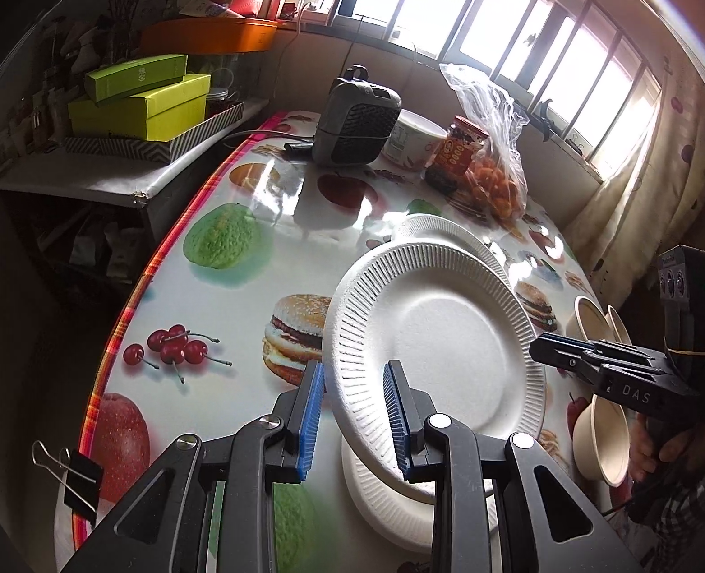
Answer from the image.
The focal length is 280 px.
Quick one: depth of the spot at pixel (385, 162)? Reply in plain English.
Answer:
45.6 cm or so.
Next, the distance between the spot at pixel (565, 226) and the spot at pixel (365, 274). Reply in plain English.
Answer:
~96.0 cm
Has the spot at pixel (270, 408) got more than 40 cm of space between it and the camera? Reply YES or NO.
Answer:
NO
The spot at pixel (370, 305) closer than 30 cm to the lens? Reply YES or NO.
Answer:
YES
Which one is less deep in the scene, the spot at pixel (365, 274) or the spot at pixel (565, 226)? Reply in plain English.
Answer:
The spot at pixel (365, 274) is closest.
